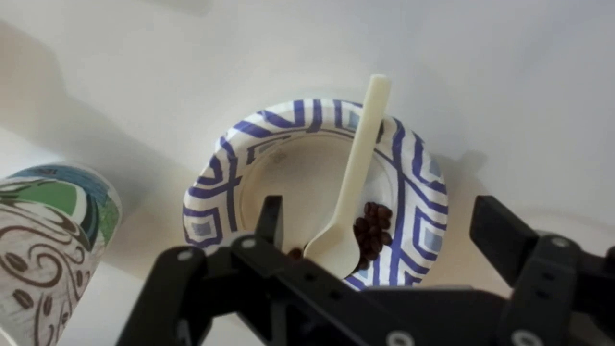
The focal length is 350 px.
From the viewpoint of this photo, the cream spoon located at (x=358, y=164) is 18.3 centimetres away.
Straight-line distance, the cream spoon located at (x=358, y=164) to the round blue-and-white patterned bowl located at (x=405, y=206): 5.7 centimetres.
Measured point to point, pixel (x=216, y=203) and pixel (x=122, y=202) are 7.3 centimetres apart.
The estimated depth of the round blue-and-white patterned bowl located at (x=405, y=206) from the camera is 22.1 centimetres.
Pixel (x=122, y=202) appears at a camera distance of 22.3 centimetres.
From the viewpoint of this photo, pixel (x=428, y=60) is 20.5 centimetres away.
